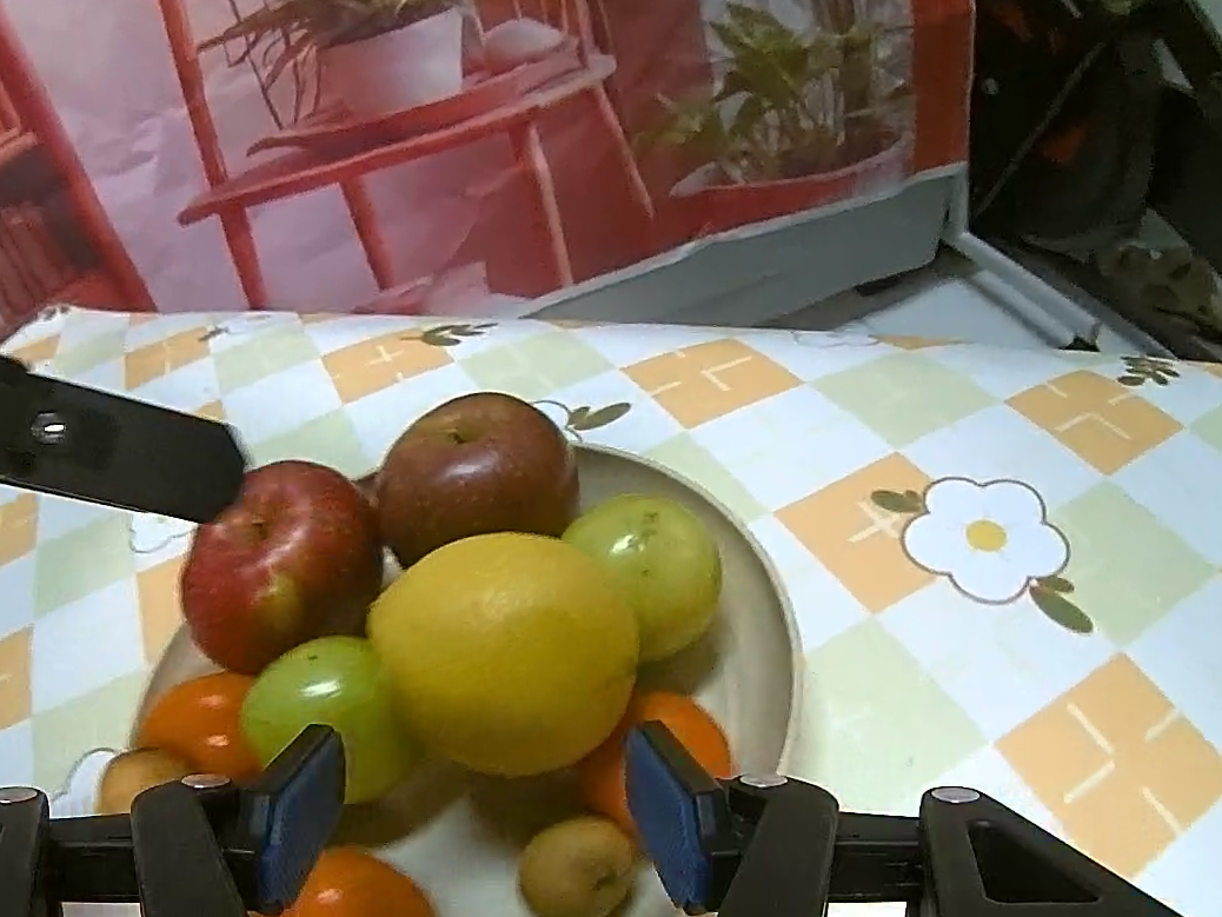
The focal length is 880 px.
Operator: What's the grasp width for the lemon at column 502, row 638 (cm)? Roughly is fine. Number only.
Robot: 6
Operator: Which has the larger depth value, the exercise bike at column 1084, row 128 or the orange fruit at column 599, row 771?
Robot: exercise bike
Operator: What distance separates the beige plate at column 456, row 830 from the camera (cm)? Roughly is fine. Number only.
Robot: 23
